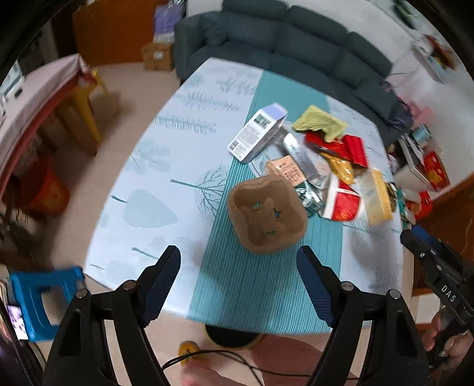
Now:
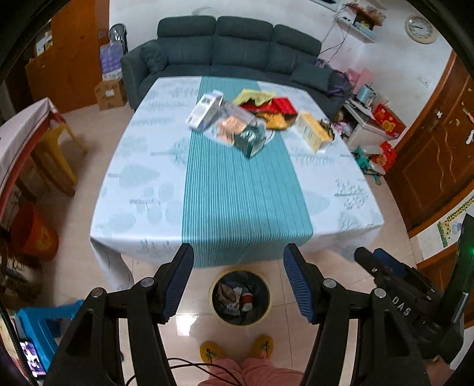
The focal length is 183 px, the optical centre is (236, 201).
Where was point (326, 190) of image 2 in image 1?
[362, 279]
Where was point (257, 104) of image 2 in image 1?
[326, 139]
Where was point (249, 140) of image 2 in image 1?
[303, 203]
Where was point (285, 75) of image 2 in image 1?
[349, 88]
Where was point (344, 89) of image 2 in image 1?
[405, 124]
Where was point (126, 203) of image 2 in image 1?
[127, 248]
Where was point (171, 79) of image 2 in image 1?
[225, 63]
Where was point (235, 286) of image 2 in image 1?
hidden
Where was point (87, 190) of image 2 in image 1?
[110, 154]
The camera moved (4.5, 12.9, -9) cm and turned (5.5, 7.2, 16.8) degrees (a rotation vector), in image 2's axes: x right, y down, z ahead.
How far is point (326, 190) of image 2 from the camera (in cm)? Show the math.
Same point in image 1: (362, 279)
Lens distortion: too large to triangulate
Estimated depth ≈ 37.4 cm
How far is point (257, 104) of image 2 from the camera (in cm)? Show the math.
Same point in image 1: (326, 139)
Lens distortion: too large to triangulate
Estimated depth ≈ 44.1 cm
